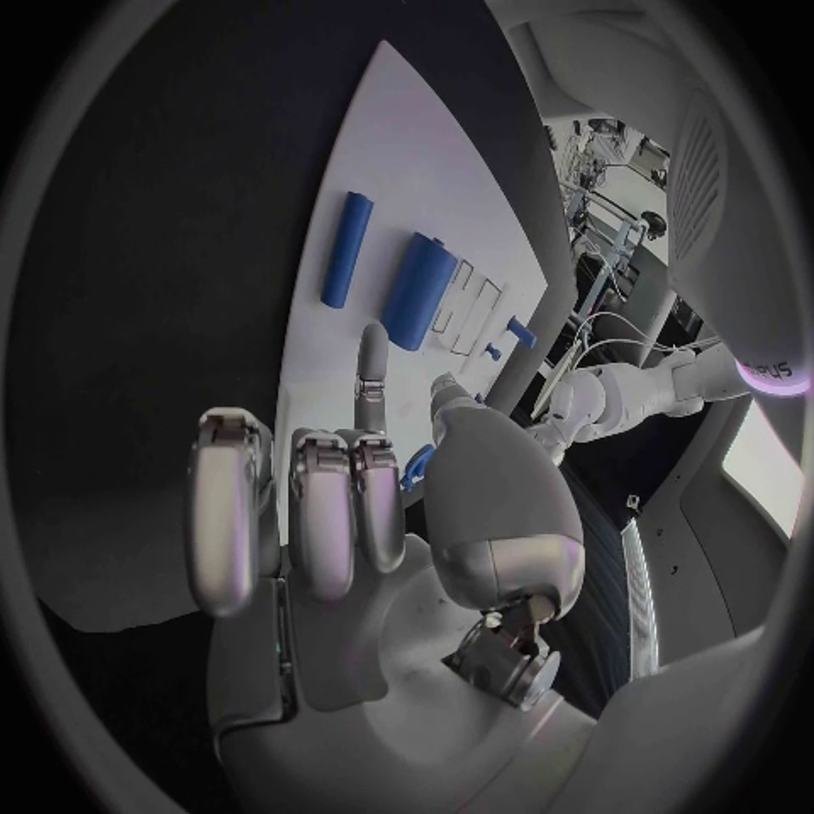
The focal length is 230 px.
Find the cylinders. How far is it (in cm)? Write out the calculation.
Position in the image: (416, 289)
Edges: (394, 282), (439, 303)
Apparent size = √((439 - 394)² + (303 - 282)²) = 50 px
True size ≈ 3.2 cm
Depth = focal length · true size / apparent size = 230 · 3.2 / 50 = 14.7 cm
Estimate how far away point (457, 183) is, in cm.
13.5
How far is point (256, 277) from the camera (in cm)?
9.6
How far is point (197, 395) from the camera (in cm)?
10.3
